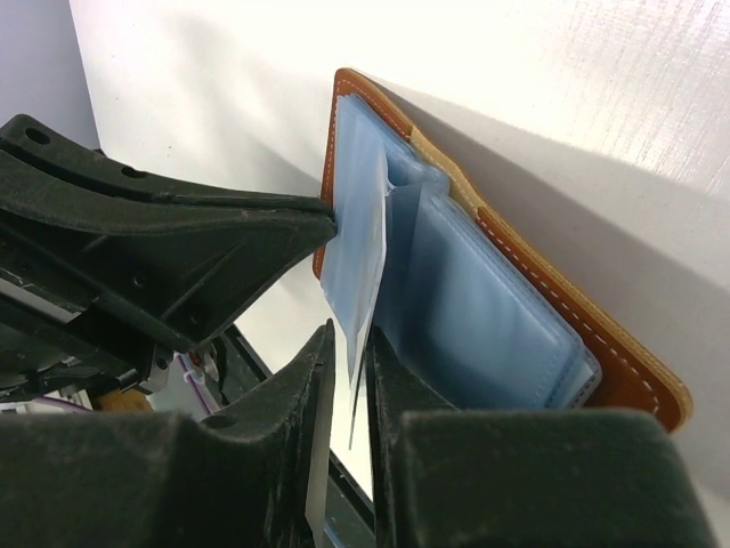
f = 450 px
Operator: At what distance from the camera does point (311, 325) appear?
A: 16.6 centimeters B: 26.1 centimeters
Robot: B
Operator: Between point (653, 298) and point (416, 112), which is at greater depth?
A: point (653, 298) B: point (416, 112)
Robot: B
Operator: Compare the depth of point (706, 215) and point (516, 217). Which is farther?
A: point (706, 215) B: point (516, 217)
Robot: B
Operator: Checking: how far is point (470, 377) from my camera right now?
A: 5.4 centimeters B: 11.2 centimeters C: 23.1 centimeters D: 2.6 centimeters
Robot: B
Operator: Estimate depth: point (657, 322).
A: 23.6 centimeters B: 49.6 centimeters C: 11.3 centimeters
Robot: C
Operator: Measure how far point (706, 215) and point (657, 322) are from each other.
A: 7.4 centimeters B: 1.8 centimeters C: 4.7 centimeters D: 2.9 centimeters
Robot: D
